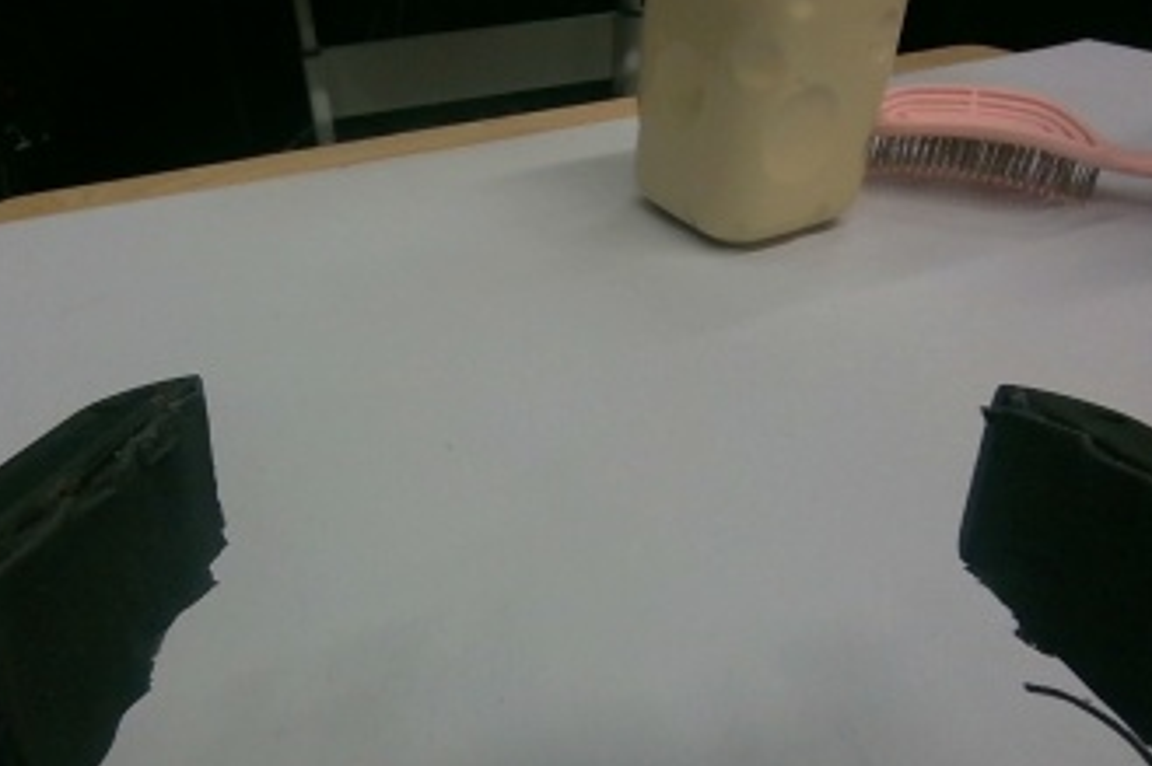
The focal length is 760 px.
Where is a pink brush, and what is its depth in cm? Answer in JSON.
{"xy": [978, 134], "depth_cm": 34.8}
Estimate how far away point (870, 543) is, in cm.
19.7
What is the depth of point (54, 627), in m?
0.061
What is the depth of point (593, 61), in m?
1.836
